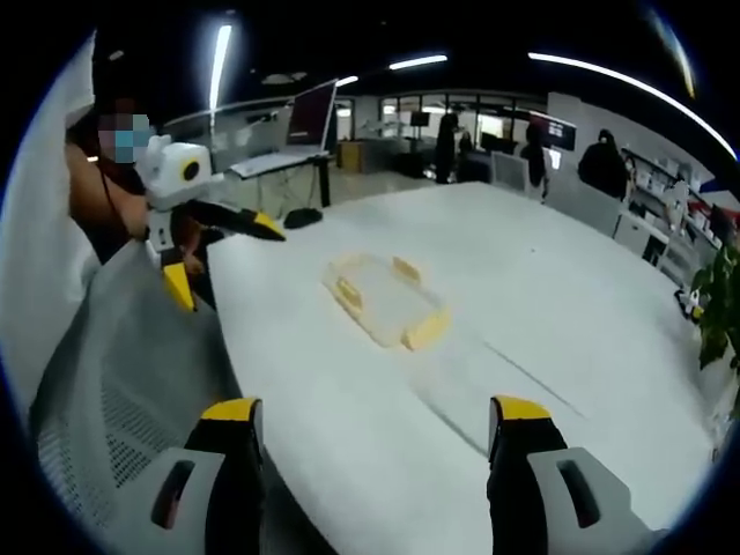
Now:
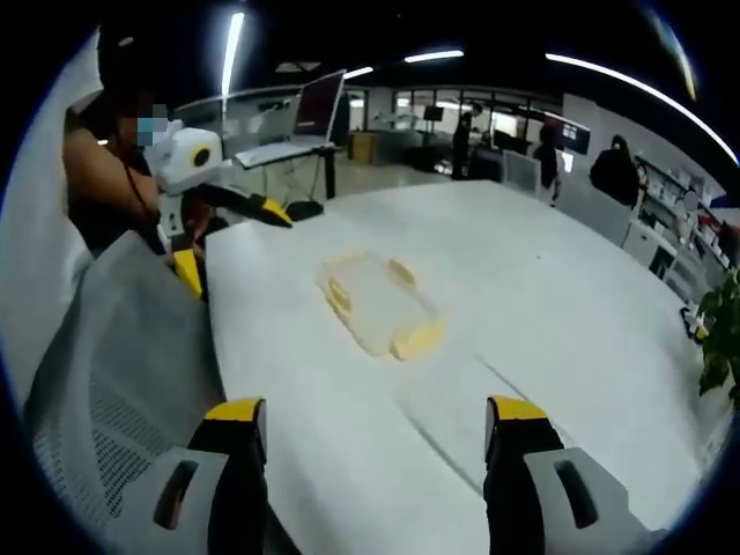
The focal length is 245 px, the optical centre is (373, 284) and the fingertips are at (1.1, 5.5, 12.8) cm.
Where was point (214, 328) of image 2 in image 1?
[223, 331]
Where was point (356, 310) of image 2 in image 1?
[366, 306]
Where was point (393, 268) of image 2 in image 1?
[398, 267]
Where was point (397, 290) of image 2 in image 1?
[403, 286]
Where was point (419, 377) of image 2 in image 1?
[429, 365]
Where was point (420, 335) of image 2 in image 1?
[427, 326]
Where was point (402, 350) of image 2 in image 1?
[413, 341]
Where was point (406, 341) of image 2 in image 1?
[414, 333]
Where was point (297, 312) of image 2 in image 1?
[304, 313]
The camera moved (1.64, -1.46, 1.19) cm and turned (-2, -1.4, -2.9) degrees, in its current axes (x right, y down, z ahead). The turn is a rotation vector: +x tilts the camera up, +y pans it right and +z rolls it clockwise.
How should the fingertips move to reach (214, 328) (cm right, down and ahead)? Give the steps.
In image 1: (223, 331)
Lens distortion: too large to triangulate
Depth: about 26.8 cm
Right of the camera: about -20.8 cm
Down from the camera: about 5.8 cm
Offset = (right, down, depth) - fingertips = (-20.8, 5.8, 26.8) - (1.1, 5.5, 12.8) = (-21.9, 0.3, 14.0) cm
Is that point where the fingertips would close? no
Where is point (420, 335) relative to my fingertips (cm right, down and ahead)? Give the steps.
In image 1: (427, 326)
Lens distortion: small
Without the rotation = (427, 326) rotated by (2, 1.4, 2.9) degrees = (431, 320)
Disparity in y = 320 - 335 = -15 px
Pixels from centre = 320 - 284 = 36 px
Depth = (focal length * move down - pixels from centre * move ahead) / disparity = (245 * (-1.46) - 36 * 1.19) / (-15) = (-357.7 - 42.84) / (-15) = -400.54 / (-15) = 26.7 cm
Right of the camera: about 5.3 cm
Down from the camera: about 5.7 cm
Offset = (right, down, depth) - fingertips = (5.3, 5.7, 26.7) - (1.1, 5.5, 12.8) = (4.2, 0.2, 13.9) cm
Is that point where the fingertips would close? no
